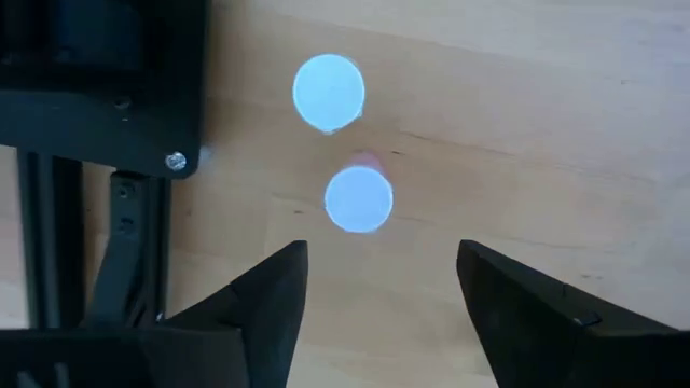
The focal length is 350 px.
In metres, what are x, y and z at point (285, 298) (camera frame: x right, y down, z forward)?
(-0.014, 0.023, 0.080)

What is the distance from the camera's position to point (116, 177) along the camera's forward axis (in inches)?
6.97

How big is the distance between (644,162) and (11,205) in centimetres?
36.6

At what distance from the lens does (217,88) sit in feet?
0.622

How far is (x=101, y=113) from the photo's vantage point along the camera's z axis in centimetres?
16.8

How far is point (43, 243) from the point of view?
19.8cm

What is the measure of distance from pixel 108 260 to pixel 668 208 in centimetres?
30.5

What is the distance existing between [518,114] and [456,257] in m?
0.119

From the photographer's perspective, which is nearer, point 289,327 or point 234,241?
point 289,327

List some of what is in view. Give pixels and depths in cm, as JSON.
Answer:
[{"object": "black frame rail", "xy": [119, 97], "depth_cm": 16.3}]

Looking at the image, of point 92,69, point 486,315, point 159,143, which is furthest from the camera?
point 159,143

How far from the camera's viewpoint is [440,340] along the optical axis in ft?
0.729

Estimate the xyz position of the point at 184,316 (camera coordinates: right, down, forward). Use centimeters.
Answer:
(-2.9, 2.1, 6.2)

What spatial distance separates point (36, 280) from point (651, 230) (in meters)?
0.354

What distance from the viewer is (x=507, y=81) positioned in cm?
17.8

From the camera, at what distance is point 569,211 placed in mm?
194

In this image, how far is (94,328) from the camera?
17.8cm

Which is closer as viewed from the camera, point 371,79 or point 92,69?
point 92,69
